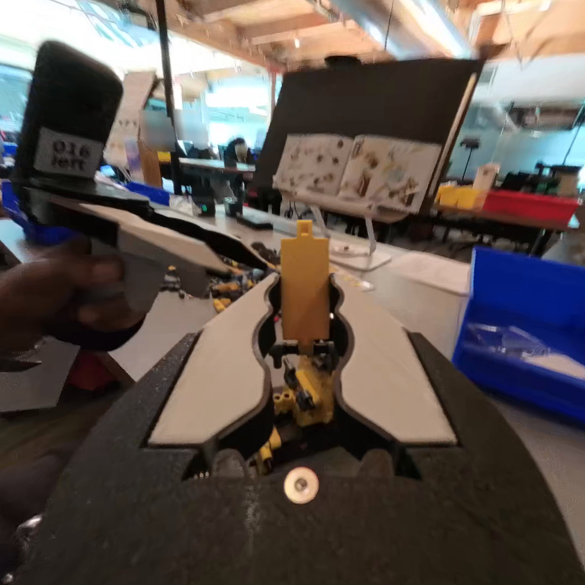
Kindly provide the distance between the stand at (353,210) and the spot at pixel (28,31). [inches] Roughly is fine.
roughly 274 inches

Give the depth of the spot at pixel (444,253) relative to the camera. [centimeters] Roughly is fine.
Roughly 359 centimeters.

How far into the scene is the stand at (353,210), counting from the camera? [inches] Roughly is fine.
Roughly 24 inches.

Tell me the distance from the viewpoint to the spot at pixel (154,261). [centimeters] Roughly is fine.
It's about 18 centimeters away.

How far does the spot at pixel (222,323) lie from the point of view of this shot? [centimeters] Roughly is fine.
It's about 10 centimeters away.

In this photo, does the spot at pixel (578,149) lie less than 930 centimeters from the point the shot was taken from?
Yes

